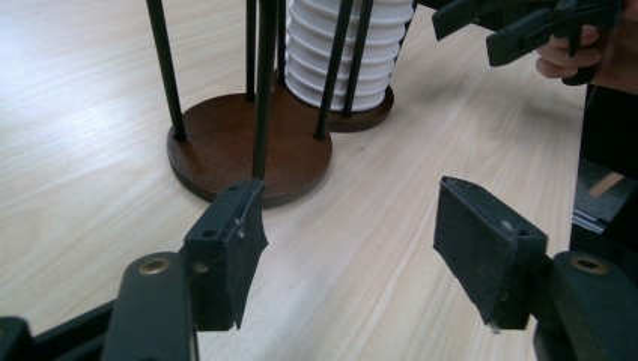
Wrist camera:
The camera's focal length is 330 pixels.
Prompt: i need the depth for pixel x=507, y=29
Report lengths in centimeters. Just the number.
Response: 21.4

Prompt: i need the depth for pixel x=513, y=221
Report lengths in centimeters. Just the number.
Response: 7.3

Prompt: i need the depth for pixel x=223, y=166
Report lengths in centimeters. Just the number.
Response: 19.7

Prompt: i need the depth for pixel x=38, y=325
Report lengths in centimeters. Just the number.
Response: 13.5

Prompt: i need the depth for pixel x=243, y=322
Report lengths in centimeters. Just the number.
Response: 14.9

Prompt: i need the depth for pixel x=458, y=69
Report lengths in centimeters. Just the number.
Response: 37.5

